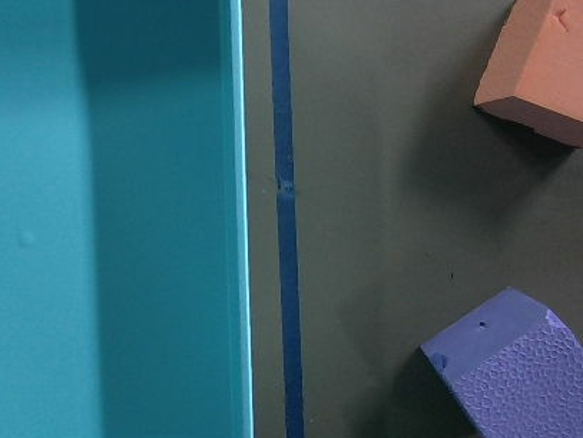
(1) Is the purple cube at (519, 382) farther from the camera than the surface at (278, 377)? (Y/N)
Solution: N
(2) Where along the depth axis is the surface at (396, 129), counting from the camera, in inches? Roughly is fine.
Solution: 14 inches from the camera.
(3) How much distance separates the camera from the surface at (530, 198), in inches? Roughly is fine.
Solution: 15 inches or so.
(4) Distance between the surface at (396, 129) and the purple cube at (519, 382) please
Measure in inches. Roughly is fine.
Solution: Roughly 5 inches.
(5) Tell me how far it is between the surface at (53, 139) and the surface at (278, 377). Measure in inches. Roughly is fine.
Solution: Straight line: 7 inches.
